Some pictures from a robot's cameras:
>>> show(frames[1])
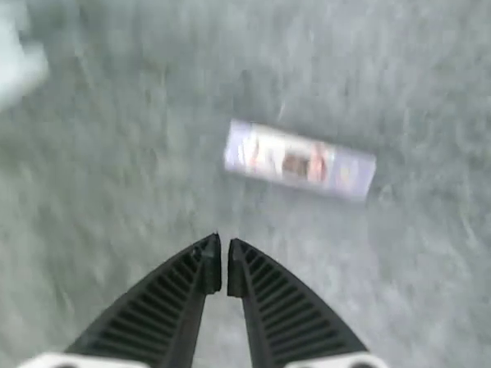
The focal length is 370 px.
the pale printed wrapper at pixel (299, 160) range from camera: 6.1 inches
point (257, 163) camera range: 6.1 inches
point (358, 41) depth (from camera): 6.2 inches
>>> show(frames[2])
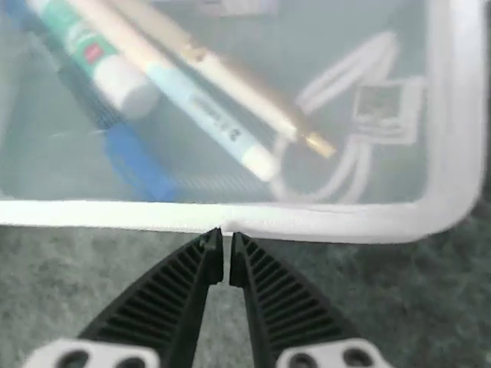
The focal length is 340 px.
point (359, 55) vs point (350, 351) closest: point (350, 351)
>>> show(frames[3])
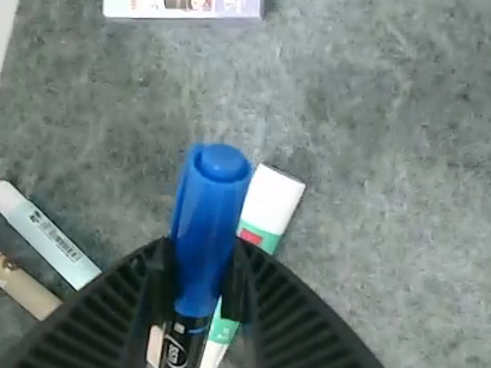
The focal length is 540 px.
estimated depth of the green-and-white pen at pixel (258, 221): 8.2 inches
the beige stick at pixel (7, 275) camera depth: 9.0 inches
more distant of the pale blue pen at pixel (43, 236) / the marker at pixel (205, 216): the pale blue pen
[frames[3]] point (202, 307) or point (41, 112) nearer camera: point (202, 307)
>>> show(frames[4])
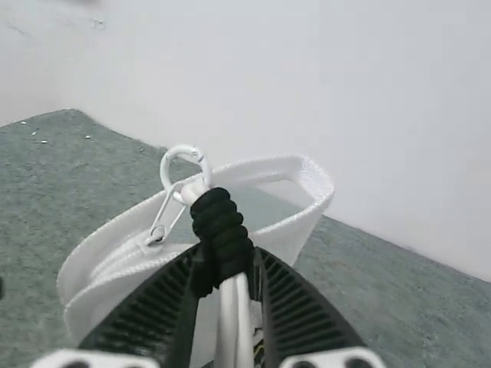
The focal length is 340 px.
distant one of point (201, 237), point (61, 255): point (61, 255)
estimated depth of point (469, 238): 17.2 inches
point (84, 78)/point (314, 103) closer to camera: point (314, 103)
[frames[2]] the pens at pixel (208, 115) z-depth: 6.6 inches
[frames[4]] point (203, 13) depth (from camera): 18.5 inches
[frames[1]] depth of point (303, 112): 6.4 inches
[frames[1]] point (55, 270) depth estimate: 7.3 inches
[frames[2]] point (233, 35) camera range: 6.9 inches
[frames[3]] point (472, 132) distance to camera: 8.3 inches
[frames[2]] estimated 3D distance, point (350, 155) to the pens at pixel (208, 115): 2.7 inches
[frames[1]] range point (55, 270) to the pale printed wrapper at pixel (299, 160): 5.1 inches
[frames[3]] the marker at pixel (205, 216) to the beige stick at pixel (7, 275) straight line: 5.8 inches
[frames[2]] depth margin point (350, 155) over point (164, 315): 2.6 inches
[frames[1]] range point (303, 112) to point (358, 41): 1.5 inches
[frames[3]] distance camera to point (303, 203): 8.7 inches
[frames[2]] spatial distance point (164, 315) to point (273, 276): 1.3 inches
